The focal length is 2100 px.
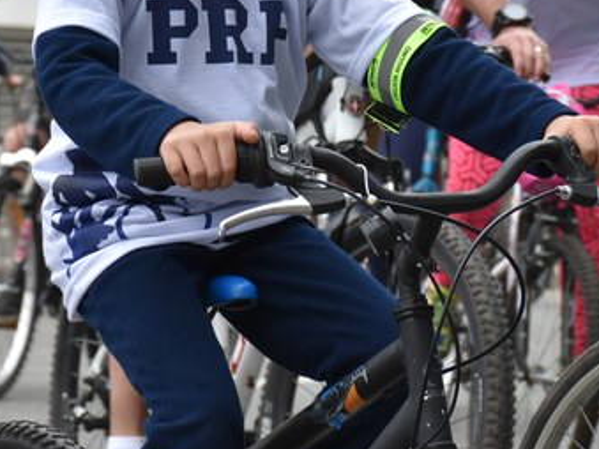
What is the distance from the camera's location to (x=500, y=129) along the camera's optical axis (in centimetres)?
312

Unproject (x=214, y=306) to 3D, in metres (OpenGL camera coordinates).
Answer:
(-0.13, -0.13, -3.35)

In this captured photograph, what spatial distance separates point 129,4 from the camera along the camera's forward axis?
132 inches

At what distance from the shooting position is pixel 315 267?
11.1 ft

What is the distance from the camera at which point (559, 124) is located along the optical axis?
9.61 feet

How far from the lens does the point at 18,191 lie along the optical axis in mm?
7367

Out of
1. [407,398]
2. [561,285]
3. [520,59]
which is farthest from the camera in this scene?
[561,285]

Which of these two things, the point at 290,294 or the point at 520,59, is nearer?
the point at 290,294

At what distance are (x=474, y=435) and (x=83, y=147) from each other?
2.33 metres

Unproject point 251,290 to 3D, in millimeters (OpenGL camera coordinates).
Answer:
(-75, -104, -3316)

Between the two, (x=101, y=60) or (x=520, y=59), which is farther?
(x=520, y=59)

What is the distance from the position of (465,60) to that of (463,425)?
8.53ft

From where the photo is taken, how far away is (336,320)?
3310mm

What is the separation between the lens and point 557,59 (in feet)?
22.7

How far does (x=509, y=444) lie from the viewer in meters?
5.15

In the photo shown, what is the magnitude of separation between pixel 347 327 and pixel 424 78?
1.34 feet

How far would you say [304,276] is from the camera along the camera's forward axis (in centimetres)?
337

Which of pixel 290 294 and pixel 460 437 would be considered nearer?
pixel 290 294

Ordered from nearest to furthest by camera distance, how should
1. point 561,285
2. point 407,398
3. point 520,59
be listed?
1. point 407,398
2. point 520,59
3. point 561,285

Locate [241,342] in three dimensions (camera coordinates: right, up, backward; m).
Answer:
(-0.14, -0.28, -4.98)

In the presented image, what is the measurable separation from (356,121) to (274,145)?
2.65m

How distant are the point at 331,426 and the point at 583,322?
11.5 ft

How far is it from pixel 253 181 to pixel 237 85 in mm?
690
